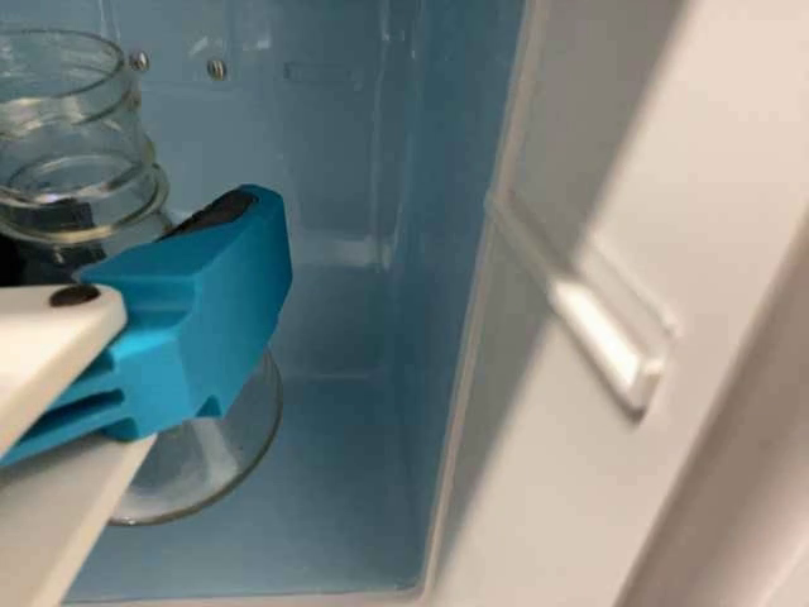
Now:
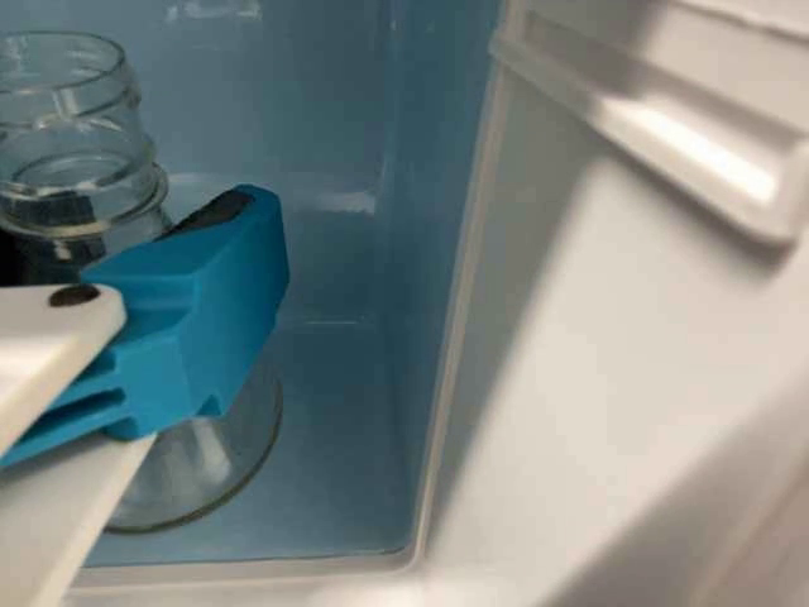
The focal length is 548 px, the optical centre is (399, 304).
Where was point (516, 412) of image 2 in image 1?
[502, 479]
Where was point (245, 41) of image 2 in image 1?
[284, 140]
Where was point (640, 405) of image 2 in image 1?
[576, 489]
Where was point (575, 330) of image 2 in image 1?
[540, 428]
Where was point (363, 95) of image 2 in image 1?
[382, 183]
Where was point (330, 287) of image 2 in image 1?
[349, 342]
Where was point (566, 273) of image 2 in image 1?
[534, 385]
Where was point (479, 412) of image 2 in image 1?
[476, 474]
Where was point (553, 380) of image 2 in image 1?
[526, 460]
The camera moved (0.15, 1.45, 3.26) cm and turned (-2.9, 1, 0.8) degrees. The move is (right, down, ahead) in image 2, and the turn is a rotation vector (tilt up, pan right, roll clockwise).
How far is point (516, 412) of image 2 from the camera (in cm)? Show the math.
Same point in image 1: (502, 479)
Lens distortion: small
Without the rotation = (502, 479) rotated by (2.9, -1, -0.8) degrees = (493, 447)
Parallax in y = 447 − 412 = 35 px
Pixels from centre = 447 − 304 = 143 px
Depth = (focal length × move down − pixels from centre × move ahead) / parallax = (548 × 1.45 − 143 × 3.26) / 35 = (794.6 − 466.18) / 35 = 328.42 / 35 = 9.4 cm
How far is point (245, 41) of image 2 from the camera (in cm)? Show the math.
Same point in image 1: (284, 140)
Lens distortion: small
Without the rotation = (284, 140) rotated by (2.9, -1, -0.8) degrees = (269, 110)
Parallax in y = 110 − 41 = 69 px
Pixels from centre = 110 − 304 = -194 px
Depth = (focal length × move down − pixels from centre × move ahead) / parallax = (548 × 1.45 − (-194) × 3.26) / 69 = (794.6 − (-632.44)) / 69 = 1427.04 / 69 = 20.7 cm
